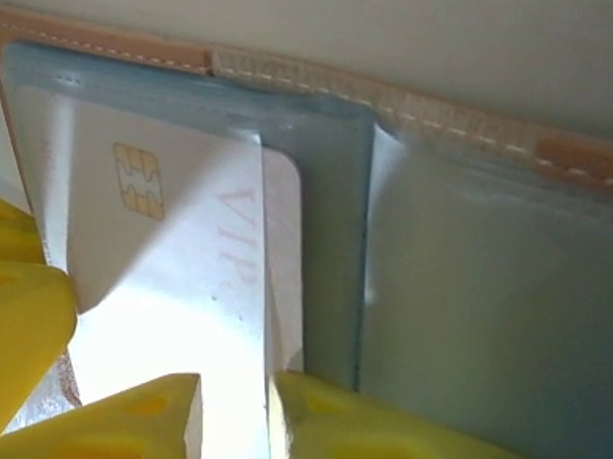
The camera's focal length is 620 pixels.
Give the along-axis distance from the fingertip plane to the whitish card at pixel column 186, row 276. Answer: Approximately 10 millimeters.
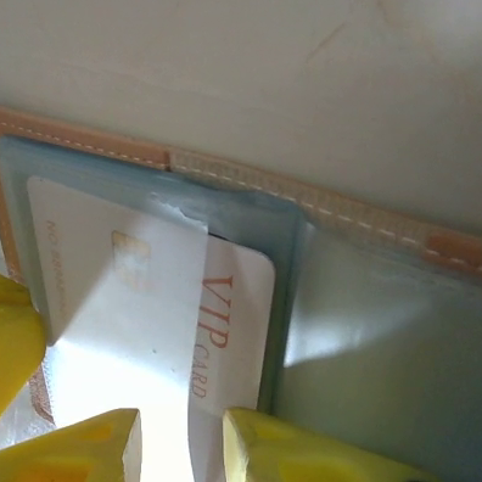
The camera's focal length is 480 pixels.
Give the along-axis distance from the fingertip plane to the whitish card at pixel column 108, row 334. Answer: Approximately 18 millimeters.
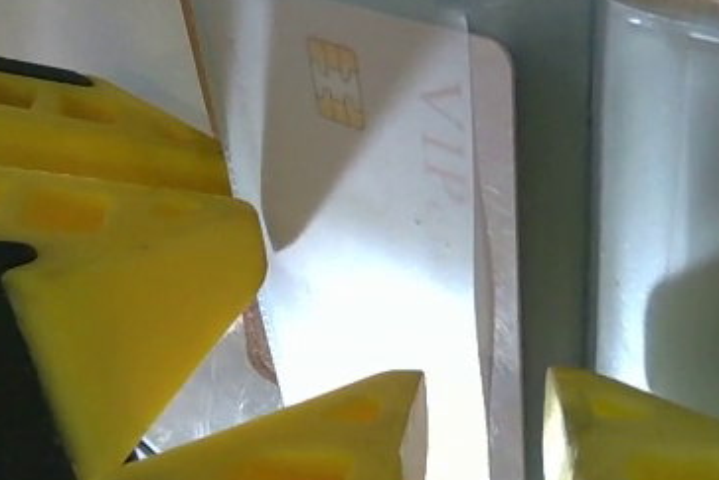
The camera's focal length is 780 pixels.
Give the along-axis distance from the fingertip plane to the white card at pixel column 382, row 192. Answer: Approximately 19 millimeters.
